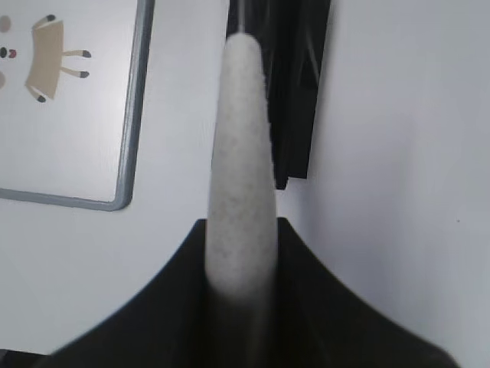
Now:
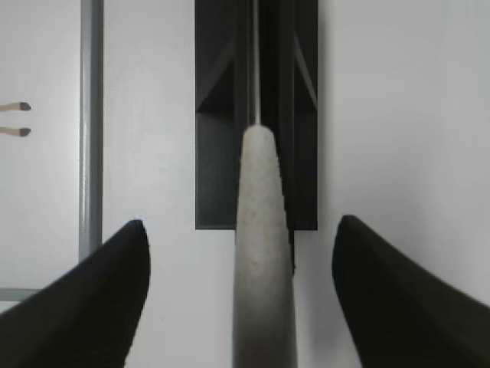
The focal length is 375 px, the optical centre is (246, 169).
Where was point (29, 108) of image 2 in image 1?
[89, 56]
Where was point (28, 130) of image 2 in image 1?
[87, 74]
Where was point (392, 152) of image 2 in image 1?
[371, 128]
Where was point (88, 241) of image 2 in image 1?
[125, 164]
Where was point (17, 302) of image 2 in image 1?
[64, 208]
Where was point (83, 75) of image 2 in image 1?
[135, 34]
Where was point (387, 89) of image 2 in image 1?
[374, 77]
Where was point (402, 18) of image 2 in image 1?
[394, 21]
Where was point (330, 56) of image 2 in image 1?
[333, 44]
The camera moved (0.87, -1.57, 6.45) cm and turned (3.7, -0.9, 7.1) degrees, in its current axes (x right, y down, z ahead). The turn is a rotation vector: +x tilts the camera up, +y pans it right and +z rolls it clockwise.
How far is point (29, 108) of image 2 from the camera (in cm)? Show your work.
Match in image 1: (89, 56)
Lens distortion: small
Corrected for the turn = (89, 56) rotated by (-3.7, 0.9, -7.1) degrees = (87, 102)
Shift in x = 87 - 29 = 58 px
Pixels from centre = 87 - 246 = -159 px
Depth = (focal length * move right - pixels from centre * move ahead) / shift = (375 * 0.87 - (-159) * 6.45) / 58 = (326.25 - (-1025.55)) / 58 = 1351.8 / 58 = 23.3 cm
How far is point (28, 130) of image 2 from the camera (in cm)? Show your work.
Match in image 1: (87, 74)
Lens distortion: small
Corrected for the turn = (87, 74) rotated by (-3.7, 0.9, -7.1) degrees = (87, 119)
Shift in x = 87 - 28 = 59 px
Pixels from centre = 87 - 246 = -159 px
Depth = (focal length * move right - pixels from centre * move ahead) / shift = (375 * 0.87 - (-159) * 6.45) / 59 = (326.25 - (-1025.55)) / 59 = 1351.8 / 59 = 22.9 cm
